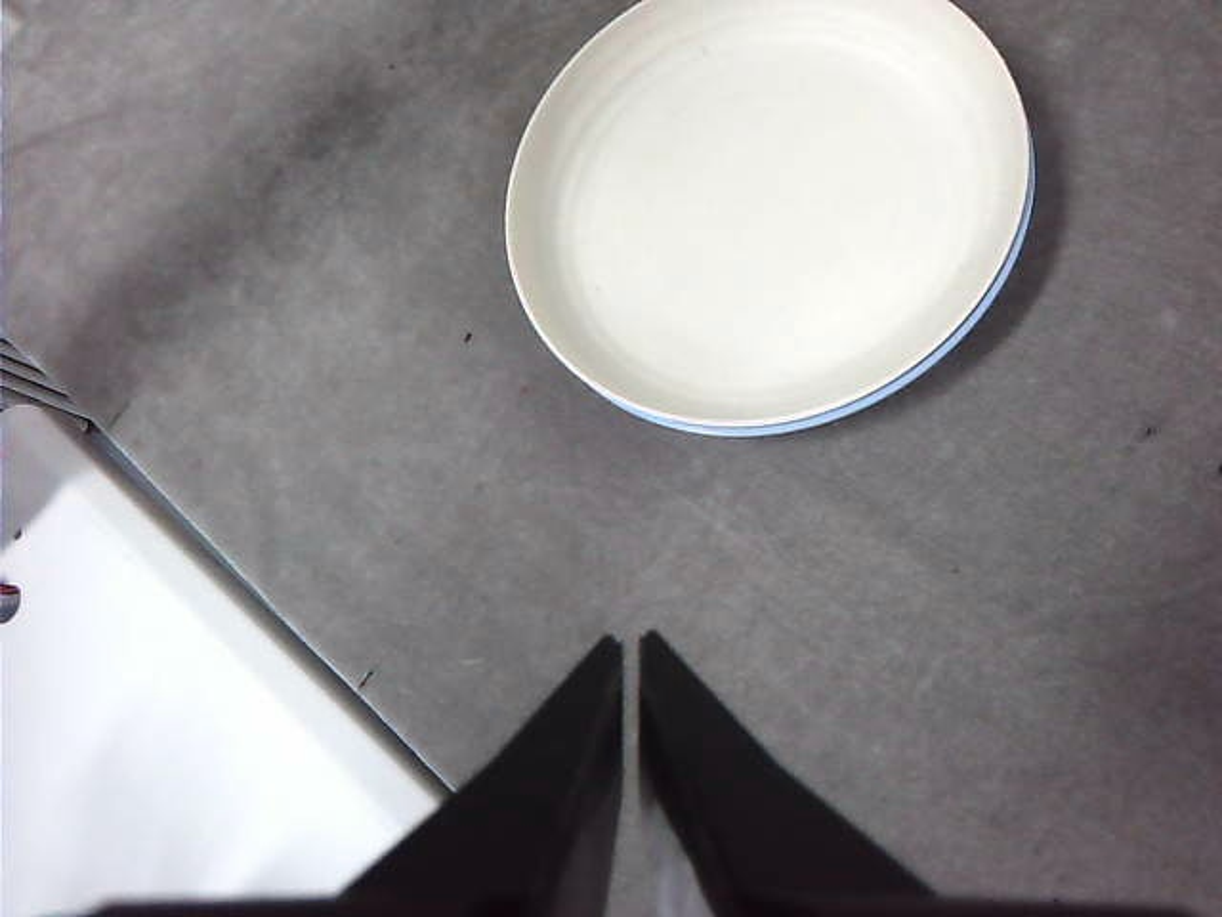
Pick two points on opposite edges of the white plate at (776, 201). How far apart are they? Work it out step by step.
Real span ~ 20.3 cm
Edges: (505, 218), (1030, 218)
Span in pixels = 1030 - 505 = 525 px
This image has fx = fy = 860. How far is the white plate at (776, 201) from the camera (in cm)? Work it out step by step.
Distance from the camera = focal length * real span / span in pixels = 860 * 20.3 / 525 = 33.3 cm
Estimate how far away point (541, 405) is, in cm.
38.0
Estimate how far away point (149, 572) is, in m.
0.422
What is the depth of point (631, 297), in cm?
36.7
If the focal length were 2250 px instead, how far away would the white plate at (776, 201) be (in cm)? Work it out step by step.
Distance from the camera = focal length * real span / span in pixels = 2250 * 20.3 / 525 = 87.0 cm
